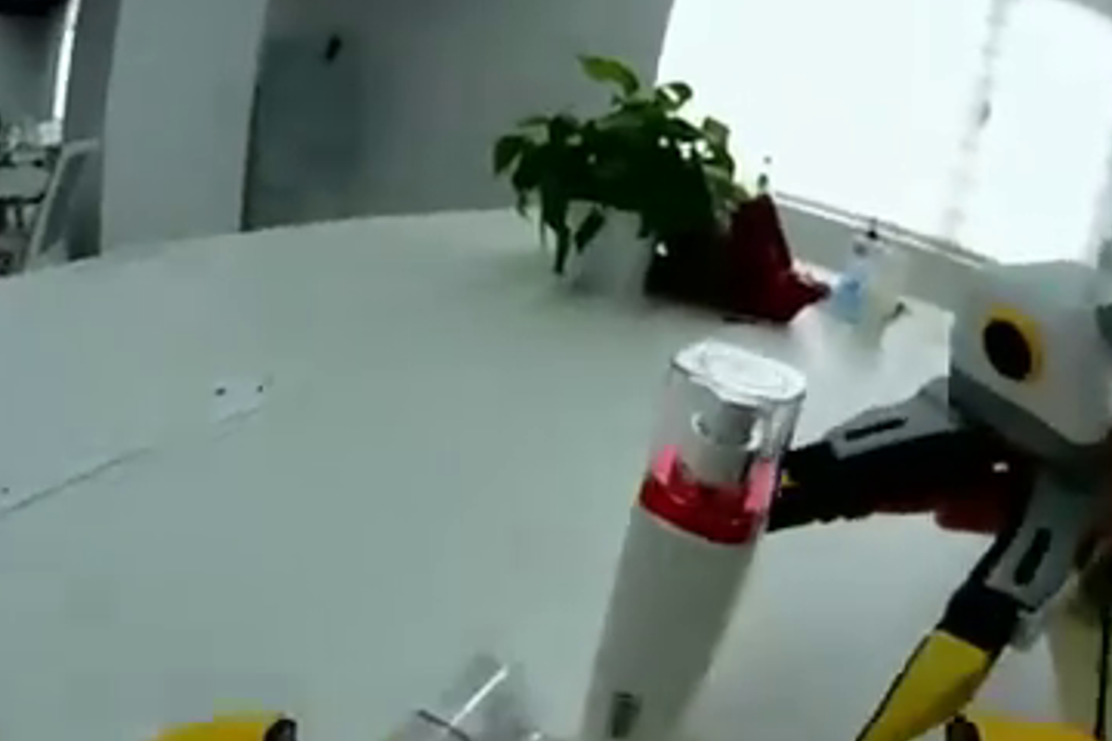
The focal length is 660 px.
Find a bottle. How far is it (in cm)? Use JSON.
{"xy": [727, 396], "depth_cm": 18.3}
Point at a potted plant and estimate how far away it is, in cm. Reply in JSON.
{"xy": [625, 180], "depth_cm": 85.9}
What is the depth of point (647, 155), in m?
0.86
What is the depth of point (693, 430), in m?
0.19
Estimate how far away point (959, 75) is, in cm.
187.9
